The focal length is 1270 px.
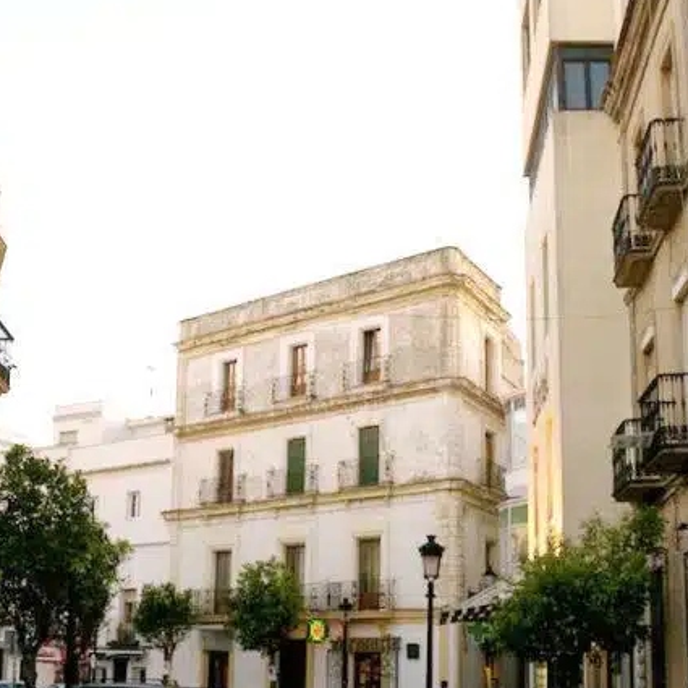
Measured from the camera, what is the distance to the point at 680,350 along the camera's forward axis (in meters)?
18.8

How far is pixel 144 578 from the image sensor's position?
49.2m

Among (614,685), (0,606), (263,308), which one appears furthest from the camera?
(263,308)

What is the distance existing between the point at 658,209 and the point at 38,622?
423 inches

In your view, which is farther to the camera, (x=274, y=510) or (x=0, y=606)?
(x=274, y=510)

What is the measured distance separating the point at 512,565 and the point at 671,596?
824 inches

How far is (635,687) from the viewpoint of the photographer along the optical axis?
72.2ft

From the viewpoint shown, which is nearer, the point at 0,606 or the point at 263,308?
the point at 0,606

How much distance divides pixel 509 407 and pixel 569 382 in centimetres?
1615

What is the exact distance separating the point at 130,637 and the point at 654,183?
1402 inches

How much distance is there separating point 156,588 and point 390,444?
9331 mm

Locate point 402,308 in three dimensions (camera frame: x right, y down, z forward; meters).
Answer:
(1.91, -1.17, 41.55)

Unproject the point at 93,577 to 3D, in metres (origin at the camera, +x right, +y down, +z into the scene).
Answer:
(-3.70, 3.43, 18.55)

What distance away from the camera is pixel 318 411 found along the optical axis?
140 ft

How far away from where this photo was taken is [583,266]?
26.7m

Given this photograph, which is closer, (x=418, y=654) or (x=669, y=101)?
(x=669, y=101)

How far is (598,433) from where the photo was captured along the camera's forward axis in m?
25.9

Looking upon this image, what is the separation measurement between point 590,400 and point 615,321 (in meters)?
1.79

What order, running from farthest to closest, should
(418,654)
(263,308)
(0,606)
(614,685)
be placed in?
(263,308) → (418,654) → (614,685) → (0,606)

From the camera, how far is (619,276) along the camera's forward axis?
2191 centimetres

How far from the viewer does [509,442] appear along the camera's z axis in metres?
42.6

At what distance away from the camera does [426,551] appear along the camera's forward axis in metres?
21.0

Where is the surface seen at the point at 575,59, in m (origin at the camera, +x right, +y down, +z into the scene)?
(5.08, -6.25, 27.94)
